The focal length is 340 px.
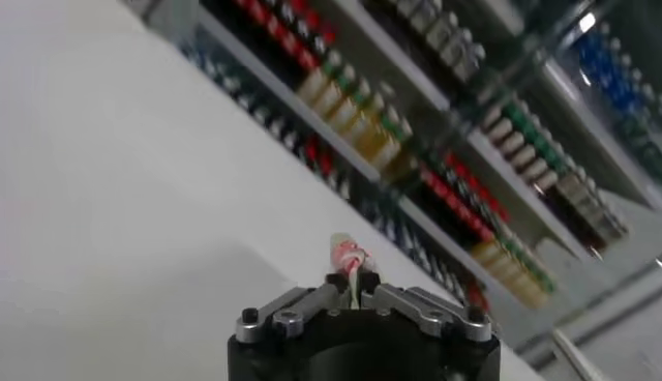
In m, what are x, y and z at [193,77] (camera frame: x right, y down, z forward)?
(-0.192, -0.166, 0.476)

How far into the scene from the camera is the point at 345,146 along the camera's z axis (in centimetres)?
125.2

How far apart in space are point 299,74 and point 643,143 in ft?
4.487

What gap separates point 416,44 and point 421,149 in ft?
1.208

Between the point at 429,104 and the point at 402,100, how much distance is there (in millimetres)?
140

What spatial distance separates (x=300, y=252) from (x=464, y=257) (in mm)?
1205

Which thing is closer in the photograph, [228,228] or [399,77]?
[228,228]

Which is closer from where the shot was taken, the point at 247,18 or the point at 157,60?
the point at 157,60

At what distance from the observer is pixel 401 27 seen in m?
1.165

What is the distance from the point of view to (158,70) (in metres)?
0.417

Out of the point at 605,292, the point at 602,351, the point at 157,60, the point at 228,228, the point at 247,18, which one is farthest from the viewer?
the point at 602,351

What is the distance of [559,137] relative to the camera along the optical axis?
5.234 ft

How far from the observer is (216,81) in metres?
1.192

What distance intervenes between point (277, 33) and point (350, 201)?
66.9cm

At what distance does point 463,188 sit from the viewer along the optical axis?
1361mm

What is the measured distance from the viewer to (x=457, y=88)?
123.6cm

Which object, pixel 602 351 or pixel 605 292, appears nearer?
pixel 605 292

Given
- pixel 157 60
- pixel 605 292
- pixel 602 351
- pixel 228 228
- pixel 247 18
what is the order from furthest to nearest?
1. pixel 602 351
2. pixel 605 292
3. pixel 247 18
4. pixel 157 60
5. pixel 228 228

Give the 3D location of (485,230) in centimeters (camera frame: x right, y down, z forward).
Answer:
(63.9, 14.2, 140.8)

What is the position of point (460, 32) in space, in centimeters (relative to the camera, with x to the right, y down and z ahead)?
(45.1, -56.7, 117.9)

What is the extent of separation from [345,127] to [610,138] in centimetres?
103.3

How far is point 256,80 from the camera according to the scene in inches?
56.72

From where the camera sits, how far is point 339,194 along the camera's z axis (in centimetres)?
132.7
